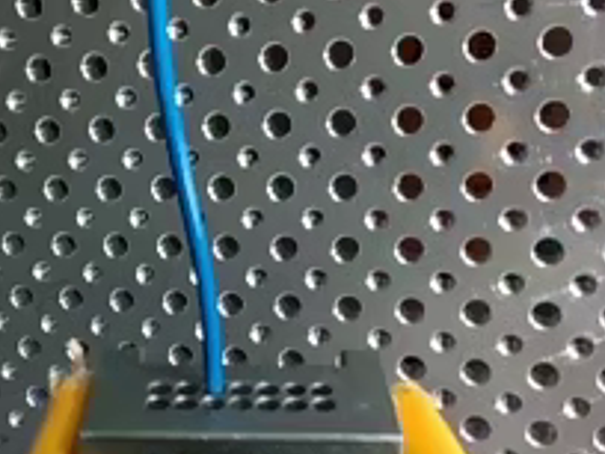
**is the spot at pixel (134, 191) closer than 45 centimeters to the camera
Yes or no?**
Yes.

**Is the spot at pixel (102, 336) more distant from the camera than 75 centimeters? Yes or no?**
No.

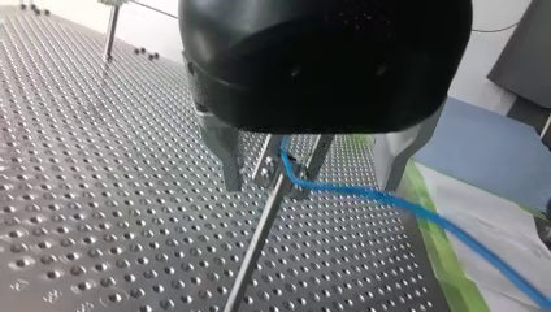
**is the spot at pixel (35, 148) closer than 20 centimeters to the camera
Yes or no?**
No.

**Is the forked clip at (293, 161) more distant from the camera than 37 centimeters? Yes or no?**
No.

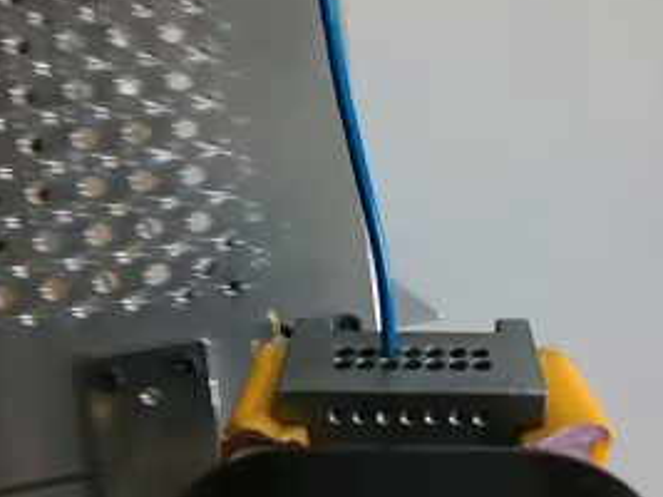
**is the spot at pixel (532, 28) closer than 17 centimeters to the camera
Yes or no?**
No.

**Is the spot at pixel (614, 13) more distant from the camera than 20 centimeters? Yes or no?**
Yes.

